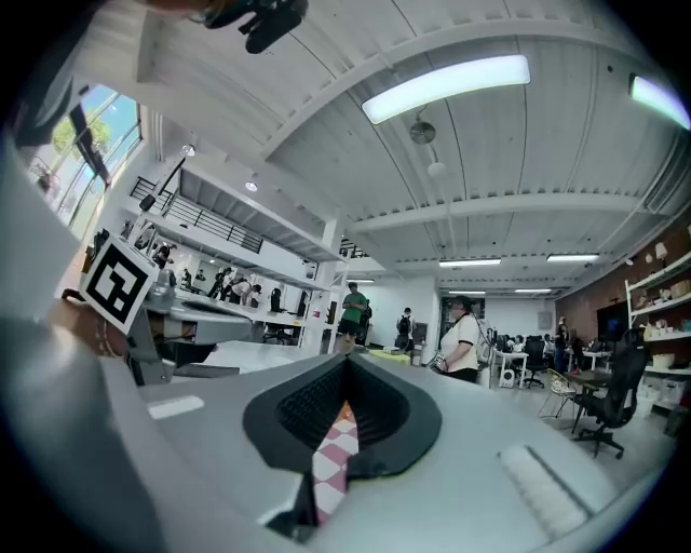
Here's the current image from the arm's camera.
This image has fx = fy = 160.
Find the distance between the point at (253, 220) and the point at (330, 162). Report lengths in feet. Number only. 3.8
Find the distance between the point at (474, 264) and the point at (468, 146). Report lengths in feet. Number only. 6.8
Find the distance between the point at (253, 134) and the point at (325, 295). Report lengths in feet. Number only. 7.2
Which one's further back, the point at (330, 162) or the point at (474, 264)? point at (474, 264)
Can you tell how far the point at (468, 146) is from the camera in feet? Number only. 3.7
